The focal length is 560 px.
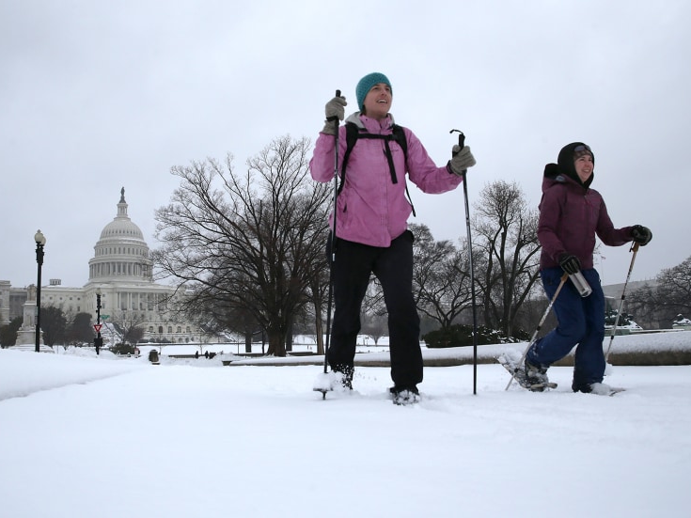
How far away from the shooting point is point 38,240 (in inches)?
830

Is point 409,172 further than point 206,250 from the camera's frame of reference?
No

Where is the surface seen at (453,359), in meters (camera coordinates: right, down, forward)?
(1.92, 1.79, 10.03)

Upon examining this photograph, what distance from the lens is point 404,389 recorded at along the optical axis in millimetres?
3278

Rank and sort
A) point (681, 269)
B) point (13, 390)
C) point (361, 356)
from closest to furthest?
point (13, 390)
point (361, 356)
point (681, 269)

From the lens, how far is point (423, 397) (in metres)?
3.24

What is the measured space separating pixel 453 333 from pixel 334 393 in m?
12.1

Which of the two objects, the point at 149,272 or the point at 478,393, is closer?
the point at 478,393

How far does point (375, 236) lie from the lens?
11.7ft

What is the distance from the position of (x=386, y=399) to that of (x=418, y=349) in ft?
1.16

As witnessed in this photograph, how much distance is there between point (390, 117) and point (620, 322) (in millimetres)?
21093

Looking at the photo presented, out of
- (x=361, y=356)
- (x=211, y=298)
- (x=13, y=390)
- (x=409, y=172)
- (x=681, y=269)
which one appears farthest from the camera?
(x=681, y=269)

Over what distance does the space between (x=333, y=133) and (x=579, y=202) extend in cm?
192

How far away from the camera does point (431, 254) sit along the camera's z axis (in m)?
34.7

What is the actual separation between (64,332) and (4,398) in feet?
231

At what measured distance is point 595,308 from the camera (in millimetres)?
4011

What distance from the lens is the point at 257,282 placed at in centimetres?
2640

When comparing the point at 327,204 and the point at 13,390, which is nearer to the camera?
the point at 13,390

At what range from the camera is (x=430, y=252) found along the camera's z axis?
34550 mm

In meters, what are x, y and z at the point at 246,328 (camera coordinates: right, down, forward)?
(-6.62, 4.66, 37.89)

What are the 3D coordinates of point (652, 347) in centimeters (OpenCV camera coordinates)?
(367, 106, 674)

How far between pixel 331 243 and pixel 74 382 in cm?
235

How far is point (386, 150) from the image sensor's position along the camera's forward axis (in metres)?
3.75
